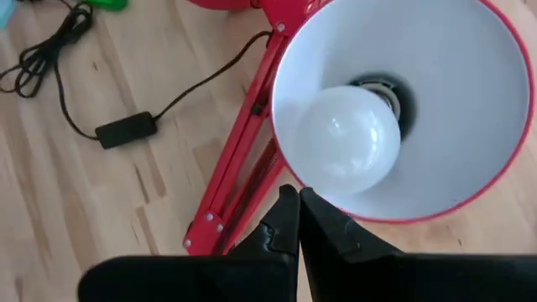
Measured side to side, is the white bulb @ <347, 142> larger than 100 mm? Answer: no
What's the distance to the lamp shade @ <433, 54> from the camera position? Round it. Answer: 14 cm.
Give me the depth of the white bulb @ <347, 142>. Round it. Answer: 14 cm from the camera.
